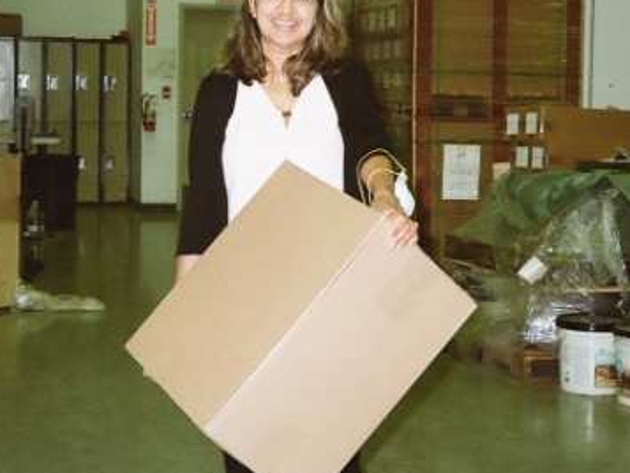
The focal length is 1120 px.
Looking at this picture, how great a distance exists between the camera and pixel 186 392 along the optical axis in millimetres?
1753

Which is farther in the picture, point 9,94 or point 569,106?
point 9,94

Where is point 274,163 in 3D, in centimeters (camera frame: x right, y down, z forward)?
(-7, -13, 198)

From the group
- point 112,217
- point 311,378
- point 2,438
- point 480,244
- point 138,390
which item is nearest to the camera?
point 311,378

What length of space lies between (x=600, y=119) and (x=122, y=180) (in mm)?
6907

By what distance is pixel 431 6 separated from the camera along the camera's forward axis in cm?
540

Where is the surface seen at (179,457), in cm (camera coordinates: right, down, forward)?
(-42, 69, 351)

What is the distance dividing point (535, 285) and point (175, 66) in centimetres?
683

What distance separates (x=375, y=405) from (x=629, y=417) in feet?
8.45

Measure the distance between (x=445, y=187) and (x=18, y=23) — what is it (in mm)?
6580

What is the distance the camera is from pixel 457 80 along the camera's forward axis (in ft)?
18.1

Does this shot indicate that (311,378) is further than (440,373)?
No

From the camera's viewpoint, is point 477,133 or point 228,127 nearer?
point 228,127

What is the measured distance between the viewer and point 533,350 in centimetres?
463

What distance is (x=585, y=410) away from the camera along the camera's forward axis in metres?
4.17

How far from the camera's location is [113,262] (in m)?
7.56

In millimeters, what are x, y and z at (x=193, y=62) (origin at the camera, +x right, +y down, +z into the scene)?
(-1216, -1735, 11096)

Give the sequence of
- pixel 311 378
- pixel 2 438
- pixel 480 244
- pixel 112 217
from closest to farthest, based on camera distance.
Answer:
pixel 311 378 → pixel 2 438 → pixel 480 244 → pixel 112 217

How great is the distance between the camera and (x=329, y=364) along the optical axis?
1.71 metres

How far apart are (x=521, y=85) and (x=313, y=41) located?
3.79m

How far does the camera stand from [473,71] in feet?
18.1

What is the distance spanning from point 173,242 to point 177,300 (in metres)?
6.98

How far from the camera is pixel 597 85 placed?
6.33 metres
